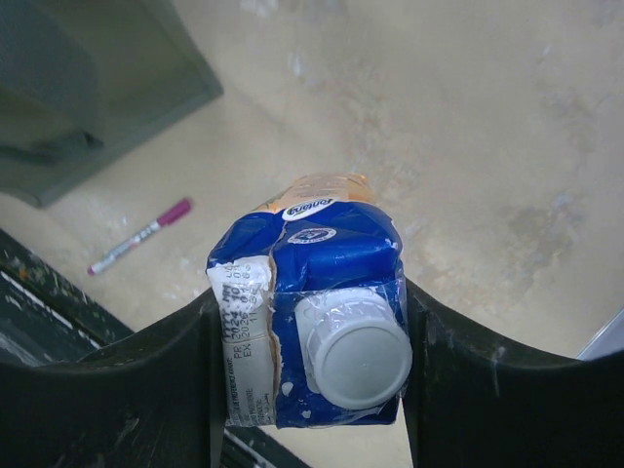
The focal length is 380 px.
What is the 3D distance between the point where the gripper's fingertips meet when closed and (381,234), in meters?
0.040

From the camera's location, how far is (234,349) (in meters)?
0.113

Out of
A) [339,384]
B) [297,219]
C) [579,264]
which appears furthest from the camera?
[579,264]

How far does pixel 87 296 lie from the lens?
1.460 ft

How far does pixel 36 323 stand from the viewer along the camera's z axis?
44.1 centimetres

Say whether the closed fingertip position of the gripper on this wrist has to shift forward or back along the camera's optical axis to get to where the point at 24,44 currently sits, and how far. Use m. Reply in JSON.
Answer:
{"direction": "forward", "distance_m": 0.023}

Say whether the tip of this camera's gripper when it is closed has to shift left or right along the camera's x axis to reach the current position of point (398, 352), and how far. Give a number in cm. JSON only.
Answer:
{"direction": "right", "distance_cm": 2.3}

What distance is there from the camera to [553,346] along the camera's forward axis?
0.476 metres

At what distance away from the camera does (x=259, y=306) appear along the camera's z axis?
113mm

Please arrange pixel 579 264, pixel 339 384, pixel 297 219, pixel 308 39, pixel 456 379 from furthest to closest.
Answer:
pixel 579 264
pixel 308 39
pixel 297 219
pixel 339 384
pixel 456 379

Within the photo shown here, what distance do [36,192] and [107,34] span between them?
0.246m

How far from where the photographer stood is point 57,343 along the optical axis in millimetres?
444

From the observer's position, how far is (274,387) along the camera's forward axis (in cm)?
11.6

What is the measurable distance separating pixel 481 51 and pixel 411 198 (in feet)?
0.599

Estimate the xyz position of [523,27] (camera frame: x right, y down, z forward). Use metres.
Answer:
(0.232, -0.239, 0.428)

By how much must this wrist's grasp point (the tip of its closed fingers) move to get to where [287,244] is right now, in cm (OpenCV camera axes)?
(-0.9, -1.4, -2.8)

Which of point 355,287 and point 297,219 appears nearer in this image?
point 355,287

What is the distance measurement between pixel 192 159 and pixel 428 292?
0.316 m

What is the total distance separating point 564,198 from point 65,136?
20.03 inches

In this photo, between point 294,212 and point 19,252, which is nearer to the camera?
point 294,212

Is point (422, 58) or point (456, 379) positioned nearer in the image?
point (456, 379)

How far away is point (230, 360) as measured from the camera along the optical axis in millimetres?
115

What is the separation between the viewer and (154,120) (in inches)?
16.21

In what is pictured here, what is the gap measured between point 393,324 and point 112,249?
420 millimetres

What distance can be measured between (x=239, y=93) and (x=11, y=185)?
0.241 meters

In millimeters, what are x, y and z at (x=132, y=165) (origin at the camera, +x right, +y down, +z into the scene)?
(-210, -83, 429)

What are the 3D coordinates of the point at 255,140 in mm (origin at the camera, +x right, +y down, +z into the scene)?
(-71, -111, 432)
